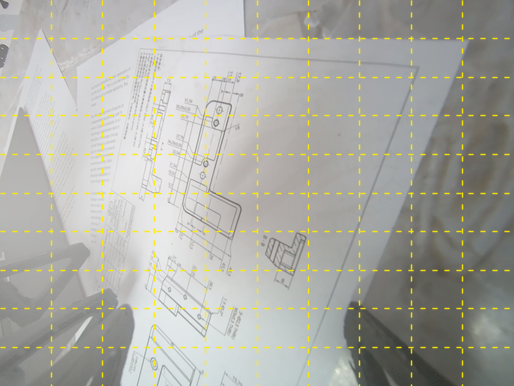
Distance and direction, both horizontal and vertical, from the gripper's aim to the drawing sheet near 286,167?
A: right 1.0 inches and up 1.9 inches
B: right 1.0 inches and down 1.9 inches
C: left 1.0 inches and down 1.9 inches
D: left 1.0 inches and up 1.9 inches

A

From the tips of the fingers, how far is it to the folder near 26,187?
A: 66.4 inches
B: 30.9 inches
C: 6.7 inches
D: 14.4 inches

D

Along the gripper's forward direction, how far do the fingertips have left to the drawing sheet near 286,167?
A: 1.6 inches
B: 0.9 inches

A

